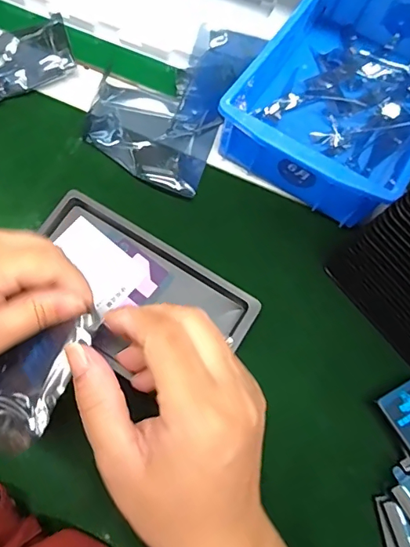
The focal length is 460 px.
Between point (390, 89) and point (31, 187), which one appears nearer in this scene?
point (31, 187)

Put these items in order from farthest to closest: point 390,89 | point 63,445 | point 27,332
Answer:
point 390,89
point 63,445
point 27,332

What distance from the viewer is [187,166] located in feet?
1.236

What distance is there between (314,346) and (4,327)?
21.9 cm

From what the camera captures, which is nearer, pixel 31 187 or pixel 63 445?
pixel 63 445

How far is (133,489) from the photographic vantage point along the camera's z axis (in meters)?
0.188

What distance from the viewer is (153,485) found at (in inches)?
7.30

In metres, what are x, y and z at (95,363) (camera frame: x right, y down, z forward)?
(-0.049, 0.038, 0.196)

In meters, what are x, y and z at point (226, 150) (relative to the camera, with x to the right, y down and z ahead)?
(0.013, -0.099, 0.375)

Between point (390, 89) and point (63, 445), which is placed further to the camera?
point (390, 89)

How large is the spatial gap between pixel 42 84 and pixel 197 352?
0.302 meters

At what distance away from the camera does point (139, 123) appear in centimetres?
38.1

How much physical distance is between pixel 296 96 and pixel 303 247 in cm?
12.8

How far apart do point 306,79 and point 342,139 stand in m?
0.064

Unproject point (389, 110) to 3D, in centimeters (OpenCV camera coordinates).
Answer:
(14.5, -13.5, 40.5)

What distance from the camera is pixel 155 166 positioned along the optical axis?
0.371 meters

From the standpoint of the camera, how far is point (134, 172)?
0.367 meters

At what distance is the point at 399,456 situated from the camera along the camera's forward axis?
1.049 feet

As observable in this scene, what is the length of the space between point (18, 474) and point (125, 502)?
0.454 feet

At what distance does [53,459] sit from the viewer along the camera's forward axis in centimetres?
29.7

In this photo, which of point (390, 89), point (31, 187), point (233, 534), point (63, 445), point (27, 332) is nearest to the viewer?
point (233, 534)

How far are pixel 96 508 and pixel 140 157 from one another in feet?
0.836

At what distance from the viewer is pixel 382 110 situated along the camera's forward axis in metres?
0.407
